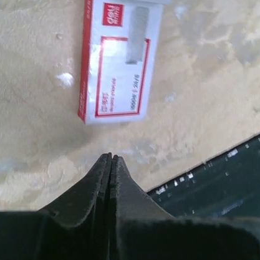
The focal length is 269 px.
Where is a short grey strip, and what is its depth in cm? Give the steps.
Location: (138, 34)
Edges: (133, 64), (141, 6)
Apparent span = sqrt((141 - 133)**2 + (64 - 6)**2) = 59 px
True span ~ 2.8 cm
Distance from the camera = focal length * true span / apparent span = 269 * 2.8 / 59 = 12.8 cm
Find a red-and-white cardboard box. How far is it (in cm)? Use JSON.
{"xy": [120, 51], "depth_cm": 13.5}
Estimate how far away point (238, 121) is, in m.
0.22
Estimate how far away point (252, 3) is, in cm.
17.4
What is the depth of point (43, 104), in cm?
14.6
